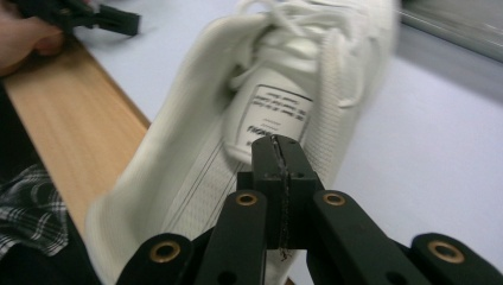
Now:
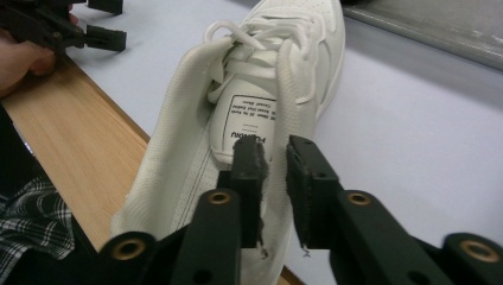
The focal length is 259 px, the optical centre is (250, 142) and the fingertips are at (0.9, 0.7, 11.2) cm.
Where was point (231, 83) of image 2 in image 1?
[258, 71]
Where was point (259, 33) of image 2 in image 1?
[299, 18]
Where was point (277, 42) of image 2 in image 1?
[318, 31]
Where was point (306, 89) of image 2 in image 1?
[351, 90]
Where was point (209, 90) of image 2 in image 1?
[231, 75]
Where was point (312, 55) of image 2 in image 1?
[361, 51]
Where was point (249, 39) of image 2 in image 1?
[288, 22]
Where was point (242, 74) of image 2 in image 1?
[272, 62]
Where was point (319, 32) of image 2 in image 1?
[369, 27]
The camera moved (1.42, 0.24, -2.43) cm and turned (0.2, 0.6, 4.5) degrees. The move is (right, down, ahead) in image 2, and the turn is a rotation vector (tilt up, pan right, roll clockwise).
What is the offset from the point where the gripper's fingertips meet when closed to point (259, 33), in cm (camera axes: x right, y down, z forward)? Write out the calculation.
In image 1: (299, 18)
Lens distortion: small
With the camera's turn undone = (299, 18) rotated by (-0.2, -0.6, -4.5) degrees = (286, 16)
Parallax in x = 286 − 259 = 27 px
Pixels from centre = 286 − 250 = 36 px
Depth = (focal length × move right − pixels from centre × move ahead) ÷ parallax = (259 × 1.42 − 36 × (-2.43)) ÷ 27 = (367.78 − (-87.48)) ÷ 27 = 455.26 ÷ 27 = 16.9 cm
Right of the camera = (x − centre x) × depth ÷ focal length = (259 − 250) × 16.9 ÷ 259 = 0.6 cm
Down from the camera = (y − centre y) × depth ÷ focal length = (33 − 142) × 16.9 ÷ 259 = -7.1 cm
From the fingertips = (right, down, depth) − fingertips = (0.6, -7.1, 16.9) − (0.9, 0.7, 11.2) = (-0.3, -7.8, 5.7) cm
Is that point where the fingertips would close? no
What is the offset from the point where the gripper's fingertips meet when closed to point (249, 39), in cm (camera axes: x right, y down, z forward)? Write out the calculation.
In image 1: (288, 22)
Lens distortion: small
With the camera's turn undone = (288, 22) rotated by (-0.2, -0.6, -4.5) degrees = (276, 21)
Parallax in x = 276 − 249 = 27 px
Pixels from centre = 276 − 250 = 26 px
Depth = (focal length × move right − pixels from centre × move ahead) ÷ parallax = (259 × 1.42 − 26 × (-2.43)) ÷ 27 = (367.78 − (-63.18)) ÷ 27 = 430.96 ÷ 27 = 16.0 cm
Right of the camera = (x − centre x) × depth ÷ focal length = (249 − 250) × 16.0 ÷ 259 = -0.1 cm
Down from the camera = (y − centre y) × depth ÷ focal length = (39 − 142) × 16.0 ÷ 259 = -6.4 cm
From the fingertips = (right, down, depth) − fingertips = (-0.1, -6.4, 16.0) − (0.9, 0.7, 11.2) = (-1.0, -7.1, 4.8) cm
Is that point where the fingertips would close? no
